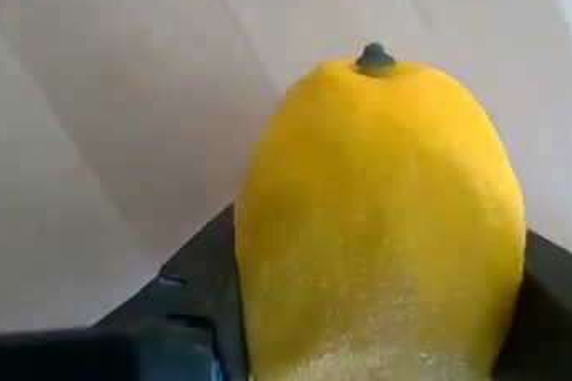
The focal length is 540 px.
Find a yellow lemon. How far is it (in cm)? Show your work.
Pixel: (381, 228)
Opposite edges: (236, 245), (523, 234)
Size in pixels = sqrt((523 - 236)^2 + (245 - 234)^2) = 287 px
Physical size ≈ 4.2 cm
Distance = focal length * physical size / size in pixels = 540 * 4.2 / 287 = 7.9 cm
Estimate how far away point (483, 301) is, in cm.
7.7
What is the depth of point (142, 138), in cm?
12.6
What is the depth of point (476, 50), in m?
0.16
